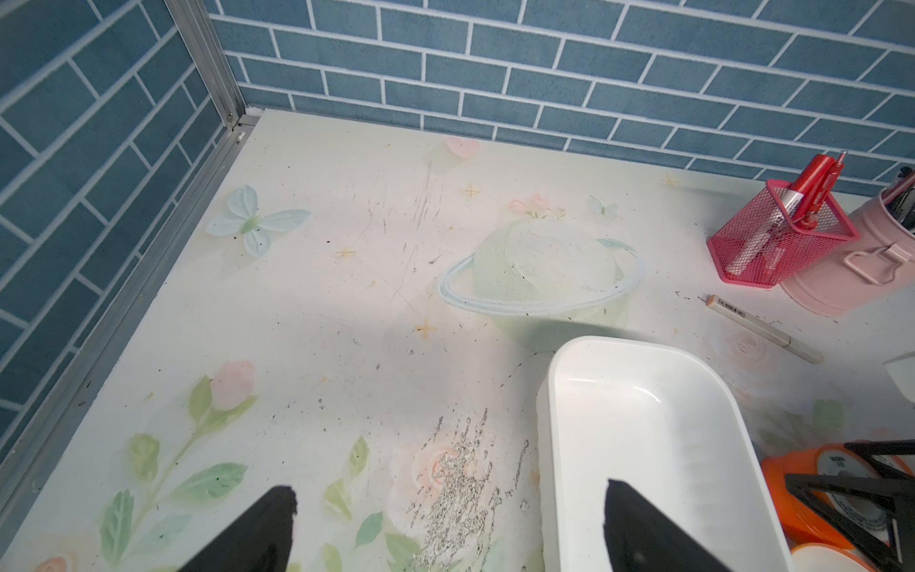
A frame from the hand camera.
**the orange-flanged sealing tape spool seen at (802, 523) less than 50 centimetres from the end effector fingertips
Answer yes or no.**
Yes.

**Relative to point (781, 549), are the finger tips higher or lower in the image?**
Higher.

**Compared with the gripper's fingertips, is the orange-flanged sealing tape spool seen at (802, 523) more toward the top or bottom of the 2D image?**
Bottom.

